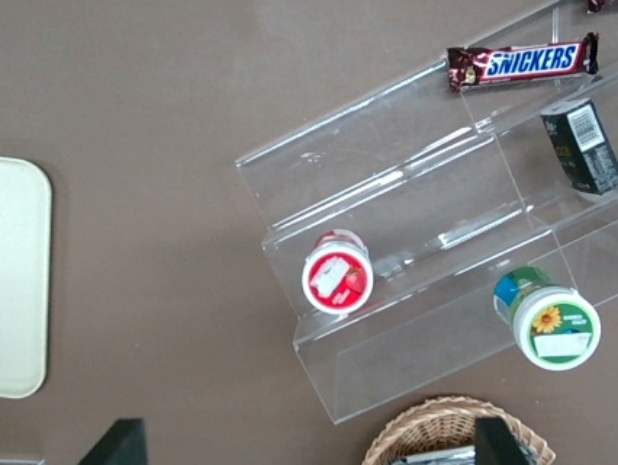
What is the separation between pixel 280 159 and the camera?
575 mm

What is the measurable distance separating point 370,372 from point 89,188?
33.7 cm

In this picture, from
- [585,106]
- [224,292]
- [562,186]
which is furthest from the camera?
[224,292]

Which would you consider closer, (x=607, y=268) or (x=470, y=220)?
(x=607, y=268)

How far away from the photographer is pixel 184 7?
56.1 centimetres

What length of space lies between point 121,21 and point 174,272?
25.1cm

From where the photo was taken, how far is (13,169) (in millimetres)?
603

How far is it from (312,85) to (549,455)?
43.9 centimetres

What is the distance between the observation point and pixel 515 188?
0.56 metres

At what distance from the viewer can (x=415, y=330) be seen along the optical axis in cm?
56.8

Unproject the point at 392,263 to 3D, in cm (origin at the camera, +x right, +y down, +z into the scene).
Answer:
(8.5, 3.2, 58.5)

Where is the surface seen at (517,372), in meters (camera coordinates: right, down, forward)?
(0.221, 0.149, 0.598)

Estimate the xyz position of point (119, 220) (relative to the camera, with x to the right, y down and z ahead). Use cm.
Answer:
(-19.2, -1.3, 60.6)

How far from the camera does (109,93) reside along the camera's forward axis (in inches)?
22.93

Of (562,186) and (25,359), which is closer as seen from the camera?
(562,186)

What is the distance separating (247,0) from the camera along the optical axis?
55.5 cm

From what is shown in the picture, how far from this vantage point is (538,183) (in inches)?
22.14

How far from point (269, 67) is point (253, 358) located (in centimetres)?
30.1

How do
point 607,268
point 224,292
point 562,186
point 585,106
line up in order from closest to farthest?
1. point 585,106
2. point 607,268
3. point 562,186
4. point 224,292

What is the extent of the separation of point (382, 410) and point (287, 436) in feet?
0.35

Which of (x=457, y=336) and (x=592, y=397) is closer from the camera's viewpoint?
(x=457, y=336)

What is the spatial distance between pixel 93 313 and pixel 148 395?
106 millimetres

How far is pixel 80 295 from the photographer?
0.62 m
